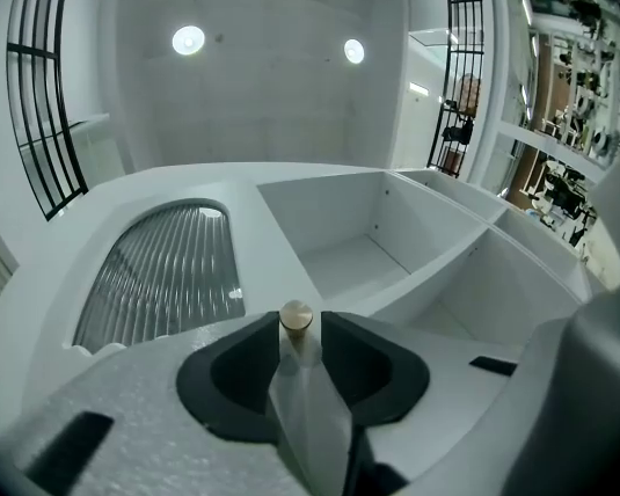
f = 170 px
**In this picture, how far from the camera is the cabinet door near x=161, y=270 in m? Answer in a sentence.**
It's 0.15 m away.

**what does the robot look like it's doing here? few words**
Opening or closing a cabinet door

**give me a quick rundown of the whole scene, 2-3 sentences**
A gripper with black fingers is up against a white cabinet that has an arched, ribbed clear panel on the left and empty open compartments on the right. Behind it are pale walls, black barred frames and two round lights overhead. A cluttered room with equipment shows at the far right.

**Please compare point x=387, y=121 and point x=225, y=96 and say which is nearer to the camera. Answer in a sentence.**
Point x=225, y=96 is nearer the lens.

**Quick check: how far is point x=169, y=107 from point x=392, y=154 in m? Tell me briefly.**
Roughly 4.96 m.

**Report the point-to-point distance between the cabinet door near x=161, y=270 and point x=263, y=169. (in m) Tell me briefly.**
Roughly 1.22 m in a straight line.

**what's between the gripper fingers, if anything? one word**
Knob

